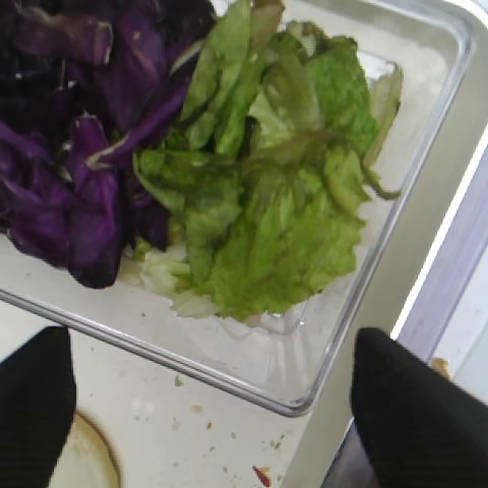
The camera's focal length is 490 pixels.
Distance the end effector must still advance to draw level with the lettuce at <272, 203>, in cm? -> 5.0 centimeters
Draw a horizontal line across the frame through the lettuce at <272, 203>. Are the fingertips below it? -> Yes
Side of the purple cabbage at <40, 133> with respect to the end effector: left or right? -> Left
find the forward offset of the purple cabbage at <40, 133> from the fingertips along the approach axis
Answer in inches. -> 3.5 inches
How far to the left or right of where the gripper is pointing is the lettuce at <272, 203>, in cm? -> Right: 1.9 centimeters
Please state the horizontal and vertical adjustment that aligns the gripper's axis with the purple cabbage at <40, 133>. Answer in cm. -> Left: 6.4 centimeters / up: 3.9 centimeters
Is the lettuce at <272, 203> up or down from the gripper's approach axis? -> Up
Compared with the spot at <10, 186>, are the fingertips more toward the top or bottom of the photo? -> Bottom
